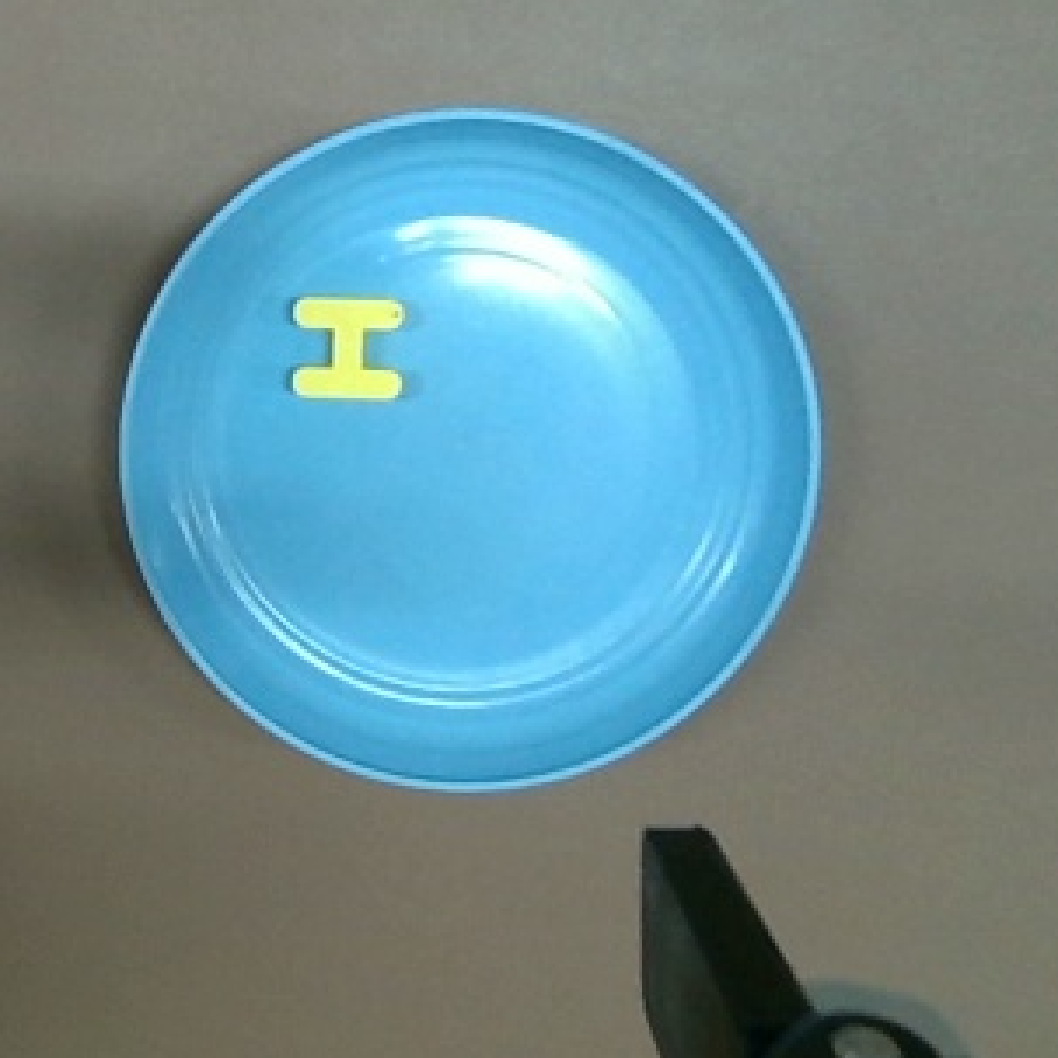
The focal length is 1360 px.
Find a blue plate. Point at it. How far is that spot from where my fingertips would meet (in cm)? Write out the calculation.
Where the fingertips would meet: at (246, 846), depth: about 16.4 cm
Blue plate: at (473, 452), depth: about 40.0 cm
Ahead = object depth - fingertip depth = 40.0 - 16.4 = 23.6 cm
Right of the fingertips: about 5.1 cm
Down from the fingertips: about -3.1 cm
Straight-line distance = sqrt(ahead^2 + right^2 + down^2) = sqrt(23.6^2 + 5.1^2 + (-3.1)^2) = 24.3 cm
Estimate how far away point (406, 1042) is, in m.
0.43
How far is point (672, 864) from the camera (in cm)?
13.8
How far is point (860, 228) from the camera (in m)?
0.39
